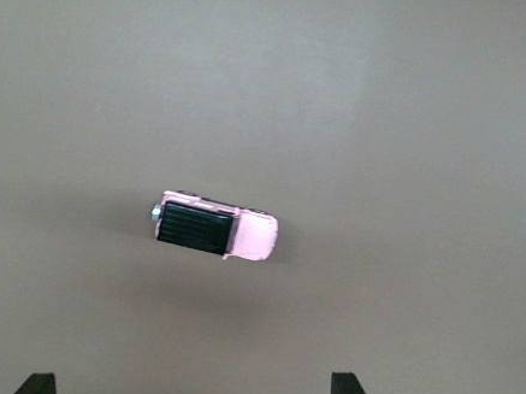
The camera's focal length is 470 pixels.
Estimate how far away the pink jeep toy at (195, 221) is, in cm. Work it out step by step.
Real size ≈ 13.4 cm
Edge pixels: (152, 210), (275, 243)
Apparent size = √((275 - 152)² + (243 - 210)²) = 127 px
Depth = focal length × real size / apparent size = 470 × 13.4 / 127 = 49.6 cm
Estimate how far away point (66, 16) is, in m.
0.48
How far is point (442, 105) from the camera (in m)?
0.50
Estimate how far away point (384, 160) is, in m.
0.51
